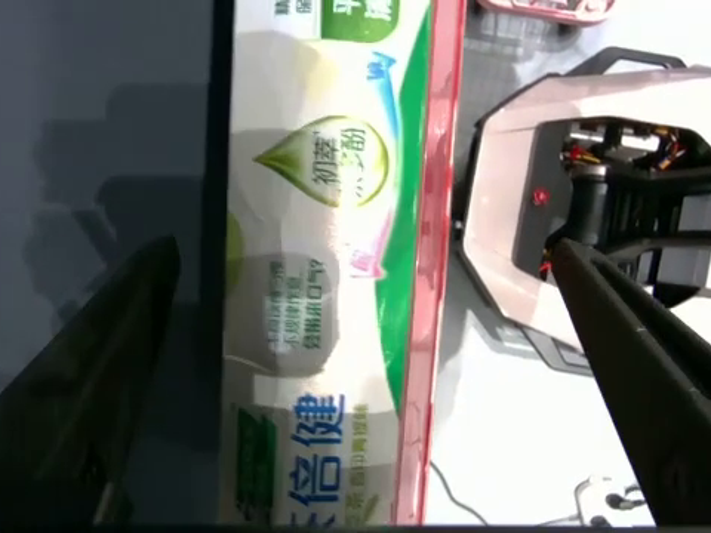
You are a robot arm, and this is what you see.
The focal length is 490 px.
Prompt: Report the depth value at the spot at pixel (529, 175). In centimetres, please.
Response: 89.7 cm.

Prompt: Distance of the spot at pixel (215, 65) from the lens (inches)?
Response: 5.7 in.

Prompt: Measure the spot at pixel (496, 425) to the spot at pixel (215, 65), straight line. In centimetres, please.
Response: 106.0 cm.

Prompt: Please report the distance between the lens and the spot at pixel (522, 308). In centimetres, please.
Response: 90.0 cm.

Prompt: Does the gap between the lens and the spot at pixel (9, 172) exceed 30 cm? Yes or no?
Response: No.

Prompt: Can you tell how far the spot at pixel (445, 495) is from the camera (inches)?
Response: 41.4 in.

